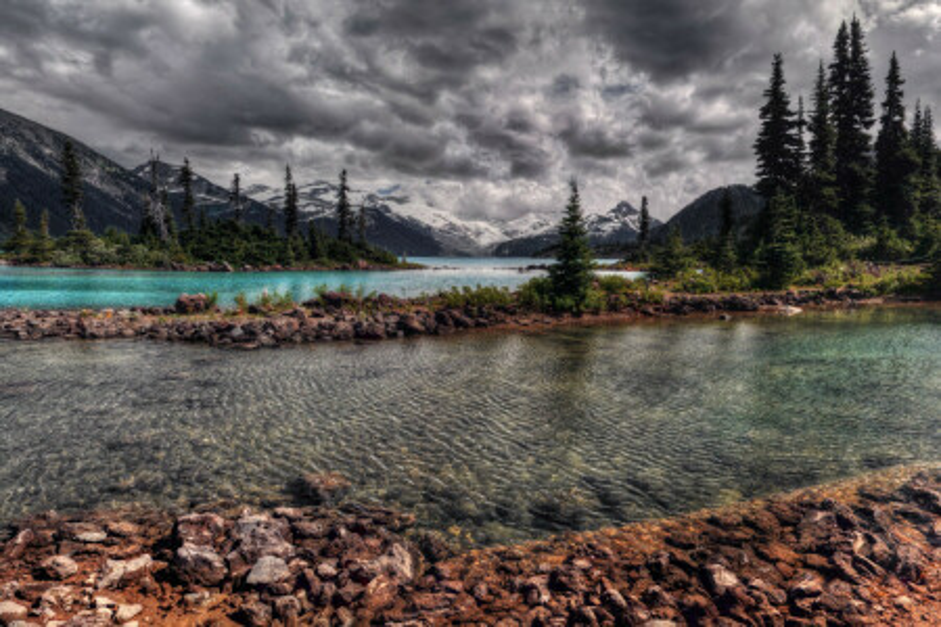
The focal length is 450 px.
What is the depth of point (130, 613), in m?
5.07
